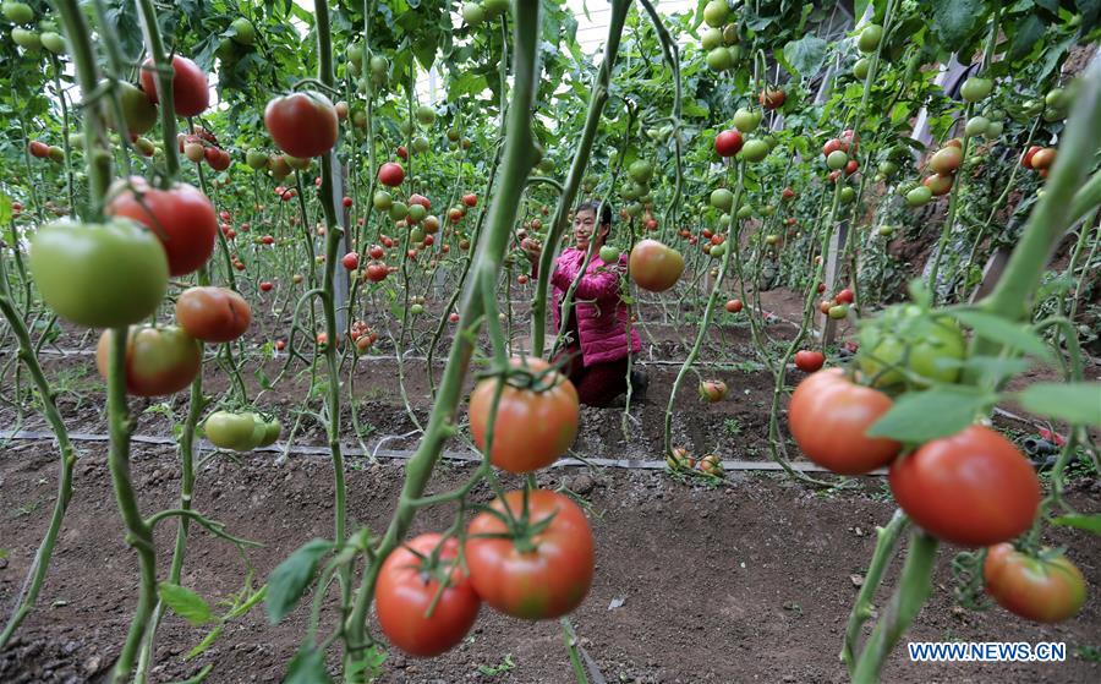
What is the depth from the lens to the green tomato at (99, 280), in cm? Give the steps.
Edges: (30, 273), (169, 273)
Physical size across the view ≈ 8.8 cm
Apparent size = 169 − 30 = 139 px
Focal length ≈ 540 px
Distance = focal length × physical size ÷ apparent size = 540 × 8.8 ÷ 139 = 34.2 cm
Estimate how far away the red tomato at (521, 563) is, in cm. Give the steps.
Edges: (464, 555), (595, 555)
Physical size across the view ≈ 10.5 cm
Apparent size = 595 − 464 = 131 px
Distance = focal length × physical size ÷ apparent size = 540 × 10.5 ÷ 131 = 43.3 cm
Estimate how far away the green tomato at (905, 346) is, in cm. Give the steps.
Edges: (858, 347), (966, 347)
Physical size across the view ≈ 7.2 cm
Apparent size = 966 − 858 = 108 px
Distance = focal length × physical size ÷ apparent size = 540 × 7.2 ÷ 108 = 36.0 cm
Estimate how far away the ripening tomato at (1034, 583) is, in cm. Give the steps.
Edges: (984, 581), (1086, 581)
Physical size across the view ≈ 9.7 cm
Apparent size = 1086 − 984 = 102 px
Distance = focal length × physical size ÷ apparent size = 540 × 9.7 ÷ 102 = 51.4 cm
